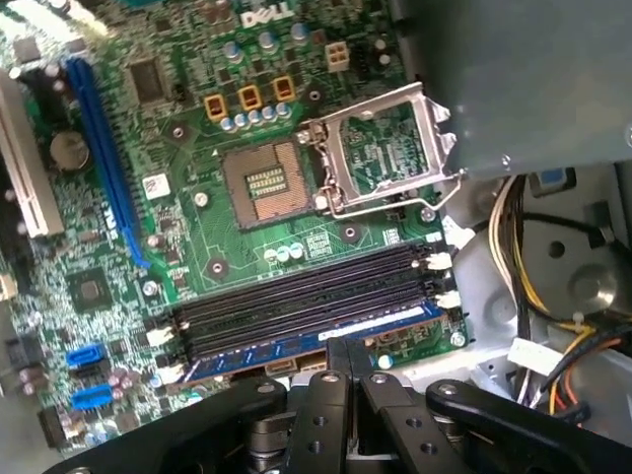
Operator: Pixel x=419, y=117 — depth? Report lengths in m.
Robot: around 0.192 meters
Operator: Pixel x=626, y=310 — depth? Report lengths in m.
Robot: around 0.235 meters
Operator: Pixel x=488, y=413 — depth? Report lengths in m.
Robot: around 0.097 meters
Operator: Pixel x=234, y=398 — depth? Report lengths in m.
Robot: around 0.105 meters
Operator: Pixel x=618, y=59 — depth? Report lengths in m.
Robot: around 0.089 meters
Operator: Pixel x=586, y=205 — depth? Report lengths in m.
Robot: around 0.229 meters
